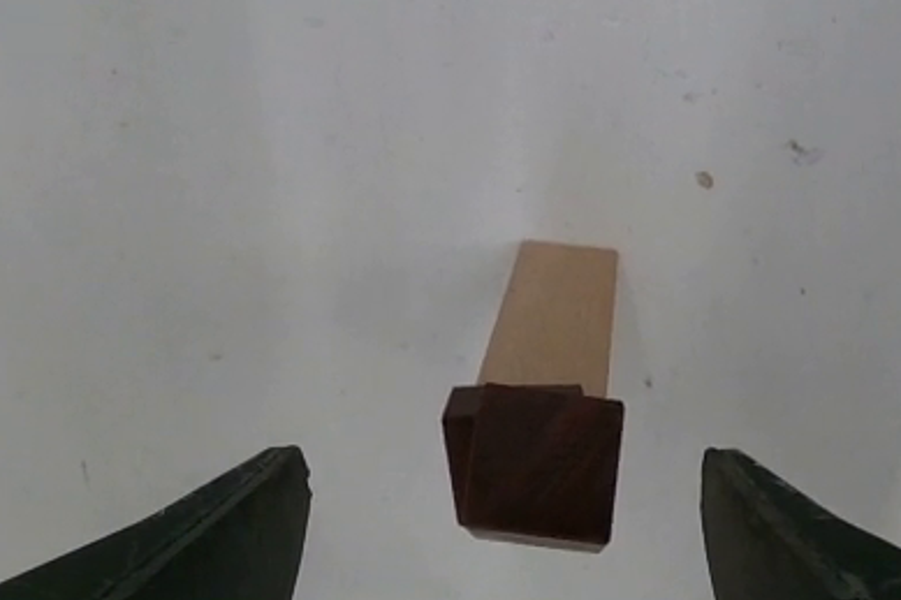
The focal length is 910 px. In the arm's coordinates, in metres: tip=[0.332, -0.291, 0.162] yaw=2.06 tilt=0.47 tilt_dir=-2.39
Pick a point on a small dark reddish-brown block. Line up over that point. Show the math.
Small dark reddish-brown block: at (533, 450)
Going straight down, the gripper lands at: (575, 226)
Error right in the picture ≈ 0.001 m
Error up in the picture ≈ -0.017 m
Picture right, in the arm's axes = (cos(yaw), sin(yaw)) = (cos(2.06), sin(2.06)) = (-0.470, 0.883)
Picture up, in the arm's axes = (-sin(yaw), cos(yaw)) = (-0.883, -0.470)
Move = error right * picture right + error up * picture up = 0.001 * (-0.470, 0.883) + (-0.017) * (-0.883, -0.470) = (0.015, 0.009) m
Target = tip + move = (0.332, -0.291) + (0.015, 0.009) = (0.347, -0.282) m
Distance to move = sqrt(0.015^2 + 0.009^2) = 0.017 m
Already lined up (within 0.02 m)? 0.017 < 0.02, so yes
